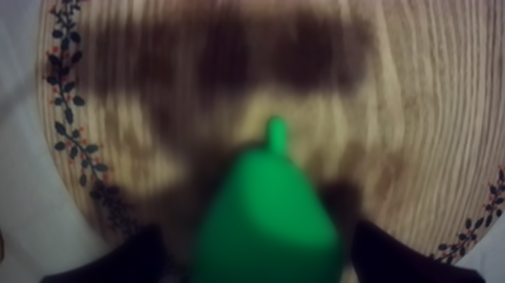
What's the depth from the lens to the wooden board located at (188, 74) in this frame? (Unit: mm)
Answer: ~137 mm
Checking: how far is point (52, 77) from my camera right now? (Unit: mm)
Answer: ~133 mm
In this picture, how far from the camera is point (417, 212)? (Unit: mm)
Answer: ~152 mm
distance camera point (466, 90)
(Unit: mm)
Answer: ~132 mm
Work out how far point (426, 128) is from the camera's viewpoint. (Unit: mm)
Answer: ~140 mm
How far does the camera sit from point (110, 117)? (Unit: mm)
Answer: ~142 mm
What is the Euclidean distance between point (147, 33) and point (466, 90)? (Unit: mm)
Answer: ~177 mm
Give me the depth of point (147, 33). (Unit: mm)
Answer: ~131 mm
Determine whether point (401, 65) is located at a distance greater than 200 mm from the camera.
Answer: no
